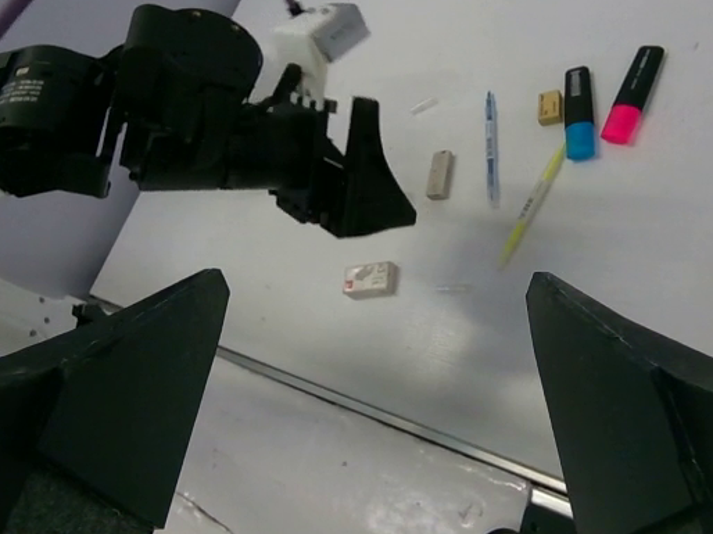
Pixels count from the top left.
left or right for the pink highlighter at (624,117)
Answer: right
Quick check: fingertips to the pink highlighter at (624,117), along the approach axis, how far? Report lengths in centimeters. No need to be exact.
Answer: approximately 30 centimeters
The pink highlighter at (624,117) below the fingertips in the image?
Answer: no
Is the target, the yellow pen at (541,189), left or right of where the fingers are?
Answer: right
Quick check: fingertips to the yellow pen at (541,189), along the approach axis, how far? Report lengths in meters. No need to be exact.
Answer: approximately 0.27 meters
